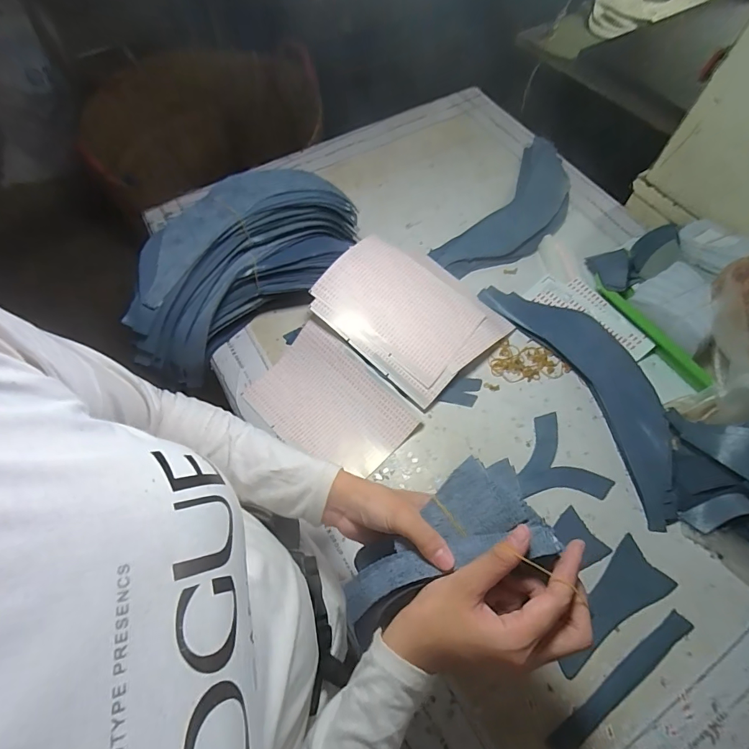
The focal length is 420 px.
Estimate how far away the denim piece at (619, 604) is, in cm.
44.9
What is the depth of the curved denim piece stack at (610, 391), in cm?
55.6
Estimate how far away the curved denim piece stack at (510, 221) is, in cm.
69.5
